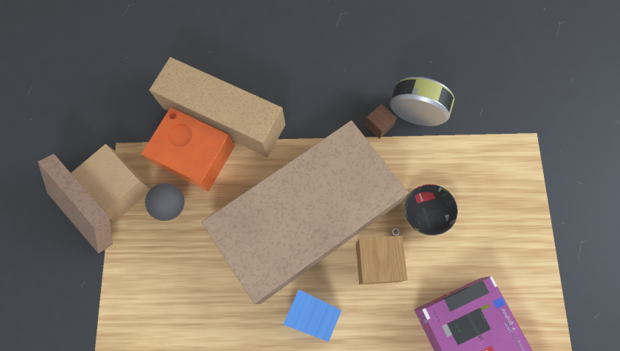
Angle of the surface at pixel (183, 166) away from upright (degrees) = 90
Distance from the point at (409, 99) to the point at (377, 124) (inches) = 2.4
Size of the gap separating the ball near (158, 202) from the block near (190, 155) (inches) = 0.6
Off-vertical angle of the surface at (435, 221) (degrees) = 90
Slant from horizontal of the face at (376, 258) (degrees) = 0
